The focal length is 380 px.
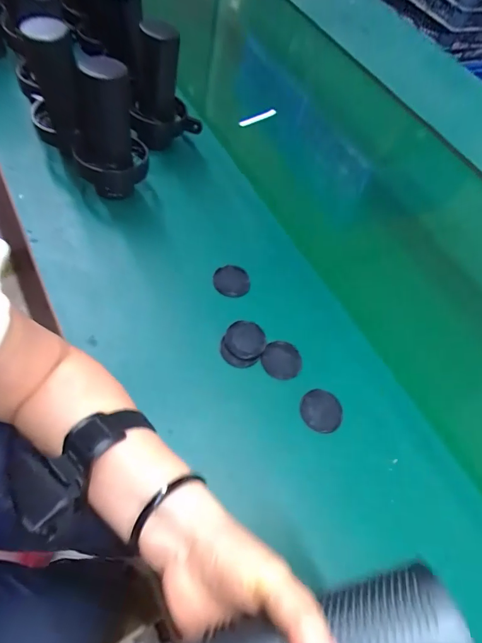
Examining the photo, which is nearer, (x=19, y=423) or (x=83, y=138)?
(x=19, y=423)

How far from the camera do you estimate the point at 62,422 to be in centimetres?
29.3

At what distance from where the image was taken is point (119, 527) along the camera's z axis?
0.848ft

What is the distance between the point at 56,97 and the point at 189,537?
0.577 meters

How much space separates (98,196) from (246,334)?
303 mm

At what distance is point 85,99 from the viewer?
48.3 centimetres

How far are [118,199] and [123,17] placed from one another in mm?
269

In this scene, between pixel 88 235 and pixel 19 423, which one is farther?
pixel 88 235

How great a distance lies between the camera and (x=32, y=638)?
0.476m

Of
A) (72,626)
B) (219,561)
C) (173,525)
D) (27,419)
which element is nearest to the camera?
(219,561)

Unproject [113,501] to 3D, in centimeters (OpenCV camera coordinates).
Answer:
(-8.7, 12.4, 26.3)

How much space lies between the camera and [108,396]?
31.1 centimetres

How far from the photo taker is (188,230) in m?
0.542

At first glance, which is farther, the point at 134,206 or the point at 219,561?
the point at 134,206

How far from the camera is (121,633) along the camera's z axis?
576mm

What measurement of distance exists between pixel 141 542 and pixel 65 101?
549mm

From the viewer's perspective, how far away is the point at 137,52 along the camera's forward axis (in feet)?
1.914

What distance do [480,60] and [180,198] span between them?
1977 mm

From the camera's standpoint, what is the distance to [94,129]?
1.669ft

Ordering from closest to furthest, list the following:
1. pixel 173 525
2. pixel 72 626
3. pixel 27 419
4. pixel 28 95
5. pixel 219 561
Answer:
1. pixel 219 561
2. pixel 173 525
3. pixel 27 419
4. pixel 72 626
5. pixel 28 95

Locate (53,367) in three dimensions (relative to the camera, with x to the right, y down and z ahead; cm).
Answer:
(-16.0, 3.9, 32.6)

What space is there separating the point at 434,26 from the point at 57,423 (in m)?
1.958

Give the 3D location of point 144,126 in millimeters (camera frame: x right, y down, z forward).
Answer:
(-150, -304, 596)
